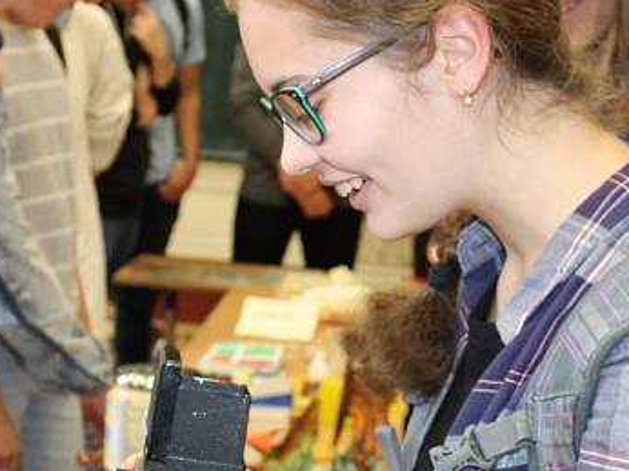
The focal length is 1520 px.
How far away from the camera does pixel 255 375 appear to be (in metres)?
2.78

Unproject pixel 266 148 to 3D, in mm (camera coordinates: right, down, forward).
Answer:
(-155, -279, 4872)

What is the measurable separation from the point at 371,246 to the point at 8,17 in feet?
13.5

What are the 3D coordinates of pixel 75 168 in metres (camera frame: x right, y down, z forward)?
(-0.44, -0.12, 2.80)

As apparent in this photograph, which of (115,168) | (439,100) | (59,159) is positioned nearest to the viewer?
(439,100)

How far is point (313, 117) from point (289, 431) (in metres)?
1.64

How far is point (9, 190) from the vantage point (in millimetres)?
2232

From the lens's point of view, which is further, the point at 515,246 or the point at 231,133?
the point at 231,133

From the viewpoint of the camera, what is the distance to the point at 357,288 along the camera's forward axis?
12.3ft

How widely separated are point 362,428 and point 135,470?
1.51 meters

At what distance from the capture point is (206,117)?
623 cm

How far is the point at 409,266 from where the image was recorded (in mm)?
6263

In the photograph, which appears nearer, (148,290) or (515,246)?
(515,246)

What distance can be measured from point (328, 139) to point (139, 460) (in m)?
0.26

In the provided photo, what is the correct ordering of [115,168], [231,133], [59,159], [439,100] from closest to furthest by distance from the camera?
[439,100]
[59,159]
[115,168]
[231,133]

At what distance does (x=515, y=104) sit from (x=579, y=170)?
0.06m

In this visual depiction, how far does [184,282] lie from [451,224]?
2.62 meters

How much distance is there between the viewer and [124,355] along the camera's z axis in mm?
4976

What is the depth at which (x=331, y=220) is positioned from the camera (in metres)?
5.10

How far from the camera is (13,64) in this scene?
8.18 feet

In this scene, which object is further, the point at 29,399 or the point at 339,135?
the point at 29,399

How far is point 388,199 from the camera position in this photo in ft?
3.43

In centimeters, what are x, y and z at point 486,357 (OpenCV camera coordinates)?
(13, 9, 118)
